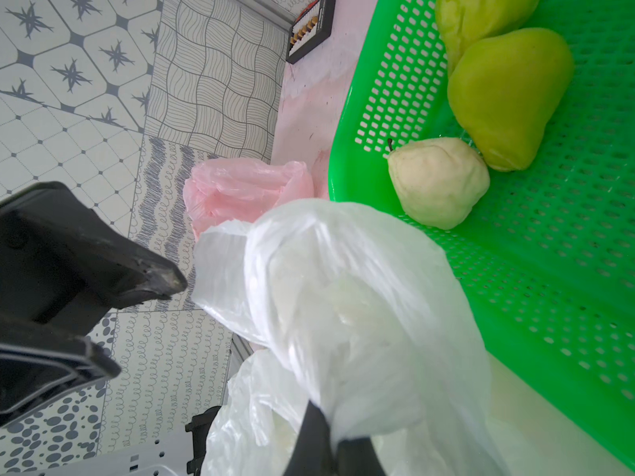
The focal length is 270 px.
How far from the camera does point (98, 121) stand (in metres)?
0.510

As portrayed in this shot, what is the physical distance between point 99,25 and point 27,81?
0.481 feet

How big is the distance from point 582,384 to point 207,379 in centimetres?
78.8

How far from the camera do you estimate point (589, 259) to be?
0.170 metres

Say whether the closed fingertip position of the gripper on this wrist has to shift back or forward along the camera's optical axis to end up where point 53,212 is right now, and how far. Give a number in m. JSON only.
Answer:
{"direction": "forward", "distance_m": 0.034}

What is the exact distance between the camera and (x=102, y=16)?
0.488 m

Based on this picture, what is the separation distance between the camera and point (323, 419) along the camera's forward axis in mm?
71

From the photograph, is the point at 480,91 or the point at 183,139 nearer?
the point at 480,91

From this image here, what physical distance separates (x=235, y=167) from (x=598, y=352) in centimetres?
39.0

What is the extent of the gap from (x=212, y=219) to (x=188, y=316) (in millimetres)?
359

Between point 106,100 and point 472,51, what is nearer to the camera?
point 472,51

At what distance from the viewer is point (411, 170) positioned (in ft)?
0.708

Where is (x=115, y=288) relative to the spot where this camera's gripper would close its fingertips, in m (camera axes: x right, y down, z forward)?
(-0.117, -0.023, 0.058)

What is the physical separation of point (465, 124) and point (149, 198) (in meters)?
0.597

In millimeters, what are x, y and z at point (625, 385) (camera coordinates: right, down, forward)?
(130, 58, 107)

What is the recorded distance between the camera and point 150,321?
24.50 inches

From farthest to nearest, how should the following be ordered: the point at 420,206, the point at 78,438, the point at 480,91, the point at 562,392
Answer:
the point at 78,438
the point at 420,206
the point at 480,91
the point at 562,392

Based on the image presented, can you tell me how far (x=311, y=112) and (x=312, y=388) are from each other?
496mm

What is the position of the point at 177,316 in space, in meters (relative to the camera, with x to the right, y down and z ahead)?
(-0.330, 0.173, 0.650)

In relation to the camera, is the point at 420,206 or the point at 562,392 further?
the point at 420,206

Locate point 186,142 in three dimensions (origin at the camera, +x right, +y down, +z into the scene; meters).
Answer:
(-0.284, -0.196, 0.591)

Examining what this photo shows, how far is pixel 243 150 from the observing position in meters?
0.660

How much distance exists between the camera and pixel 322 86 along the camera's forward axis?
0.473m

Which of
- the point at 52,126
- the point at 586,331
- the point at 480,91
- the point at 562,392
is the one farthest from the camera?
the point at 52,126

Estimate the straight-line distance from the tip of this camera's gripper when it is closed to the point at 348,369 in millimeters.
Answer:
27

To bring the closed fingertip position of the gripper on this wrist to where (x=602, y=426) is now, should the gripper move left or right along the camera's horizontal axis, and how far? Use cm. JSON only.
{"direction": "right", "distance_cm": 10.5}

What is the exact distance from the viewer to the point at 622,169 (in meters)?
0.161
